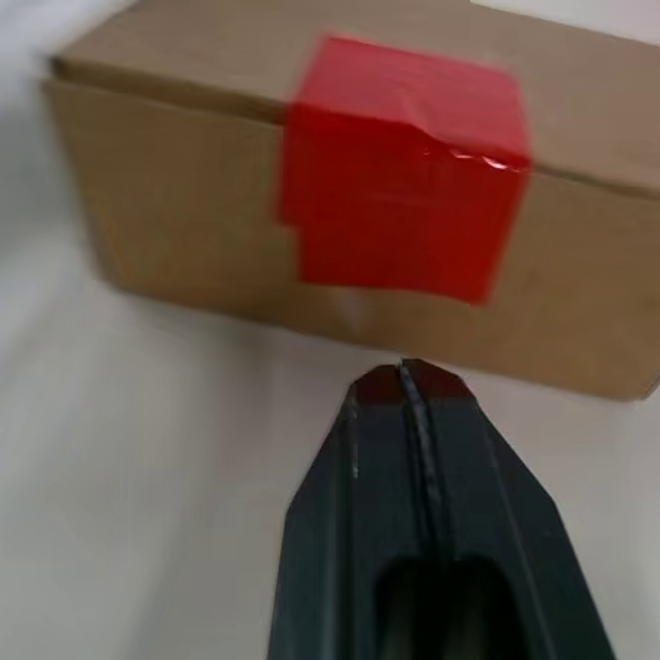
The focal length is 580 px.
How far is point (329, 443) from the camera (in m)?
0.072
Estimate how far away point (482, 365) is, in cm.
14.2
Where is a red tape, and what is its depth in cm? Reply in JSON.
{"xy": [400, 168], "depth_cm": 10.8}
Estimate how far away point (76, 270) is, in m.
0.150
